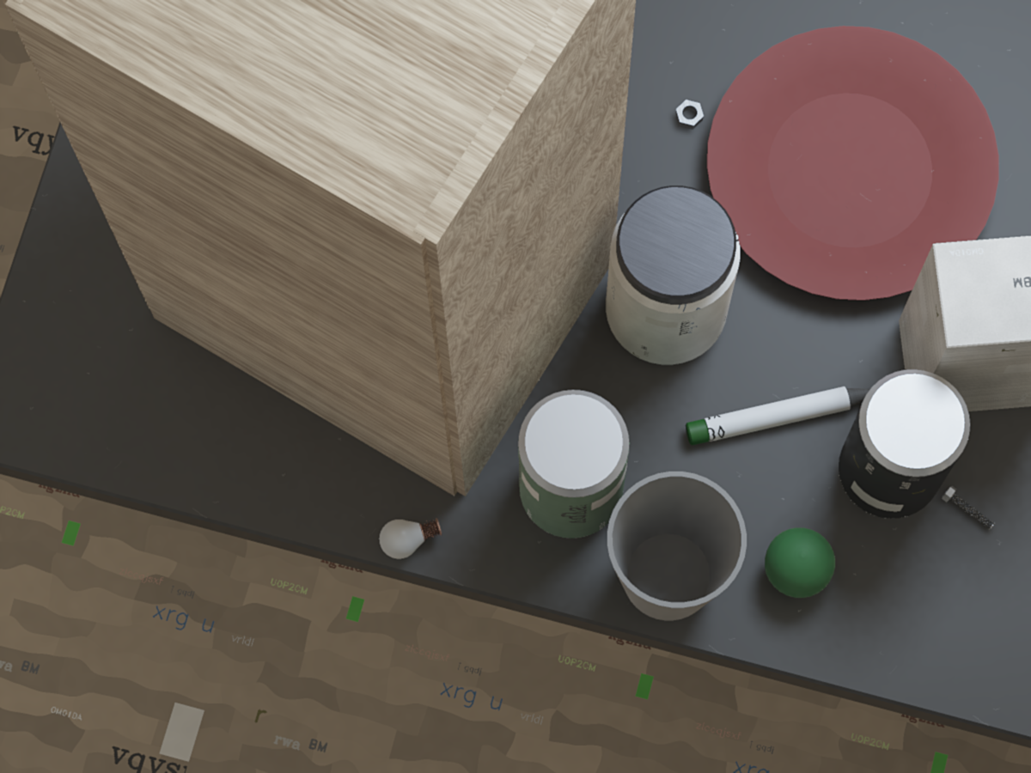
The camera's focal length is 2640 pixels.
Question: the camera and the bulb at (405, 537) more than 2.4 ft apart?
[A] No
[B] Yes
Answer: B

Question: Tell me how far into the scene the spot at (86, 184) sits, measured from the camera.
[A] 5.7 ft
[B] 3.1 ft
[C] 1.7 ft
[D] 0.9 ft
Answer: A

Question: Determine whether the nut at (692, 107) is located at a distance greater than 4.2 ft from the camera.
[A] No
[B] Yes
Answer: B

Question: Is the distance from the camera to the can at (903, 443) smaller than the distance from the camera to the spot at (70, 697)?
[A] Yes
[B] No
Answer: A

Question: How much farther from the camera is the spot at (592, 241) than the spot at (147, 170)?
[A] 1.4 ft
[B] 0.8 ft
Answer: B

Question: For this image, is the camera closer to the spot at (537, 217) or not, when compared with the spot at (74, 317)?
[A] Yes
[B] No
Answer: A

